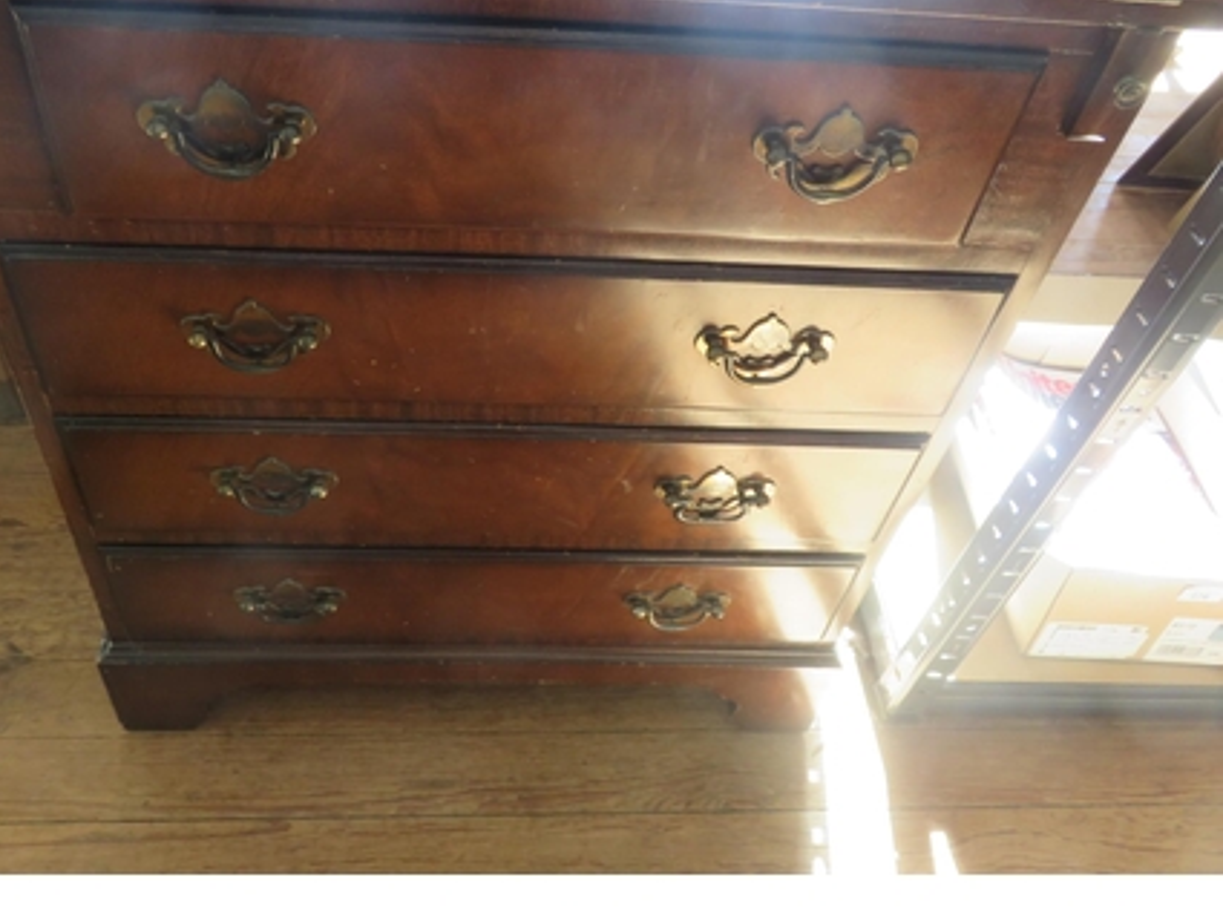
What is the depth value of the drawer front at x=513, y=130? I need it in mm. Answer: Roughly 942 mm.
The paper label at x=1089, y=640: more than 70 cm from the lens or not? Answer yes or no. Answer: yes
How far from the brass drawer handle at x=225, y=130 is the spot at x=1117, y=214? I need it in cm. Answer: Estimated: 94.3 cm.
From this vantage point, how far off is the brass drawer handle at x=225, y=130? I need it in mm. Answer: The camera is 934 mm from the brass drawer handle at x=225, y=130.
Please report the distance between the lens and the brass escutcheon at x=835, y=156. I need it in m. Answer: Close to 0.953 m.
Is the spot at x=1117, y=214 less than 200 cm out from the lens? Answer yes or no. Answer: yes
